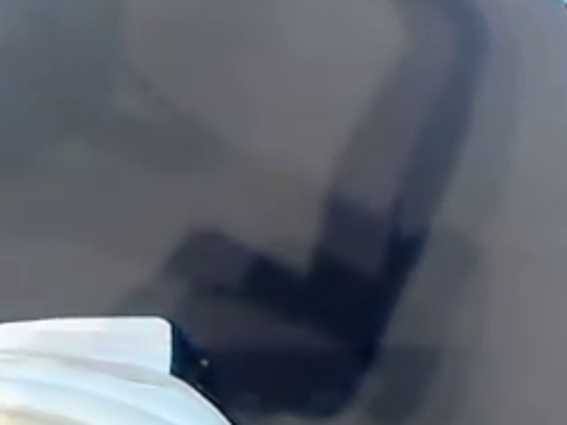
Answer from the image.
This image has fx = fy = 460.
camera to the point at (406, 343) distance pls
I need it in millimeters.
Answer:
381
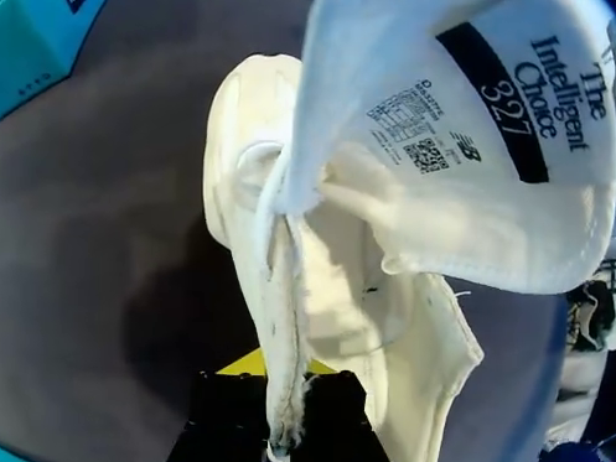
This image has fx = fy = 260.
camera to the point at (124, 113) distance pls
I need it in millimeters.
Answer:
158
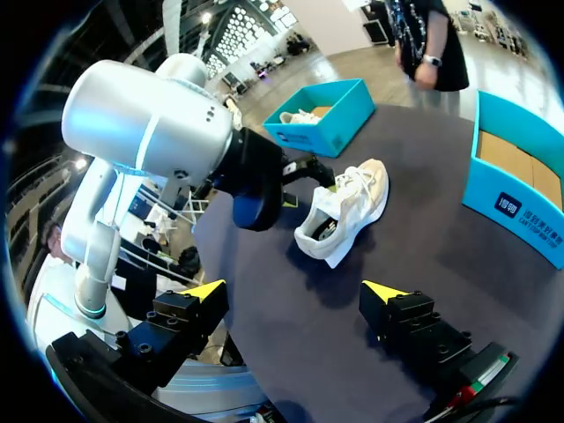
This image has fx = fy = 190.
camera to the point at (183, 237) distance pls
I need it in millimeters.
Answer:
3214
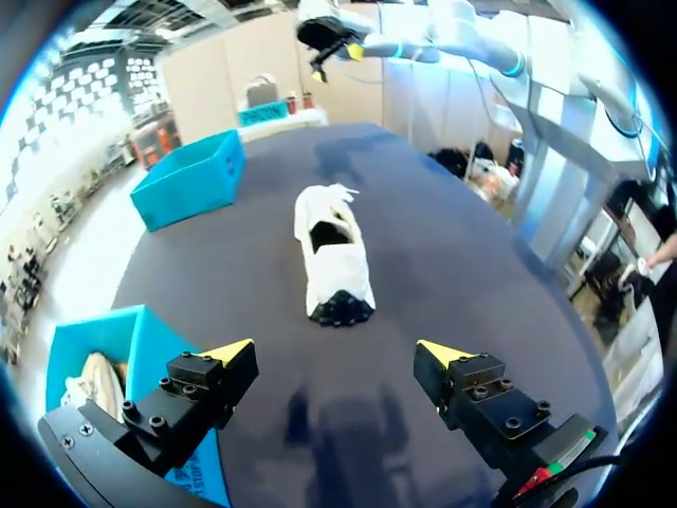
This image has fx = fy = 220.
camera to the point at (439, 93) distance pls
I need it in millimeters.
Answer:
1800
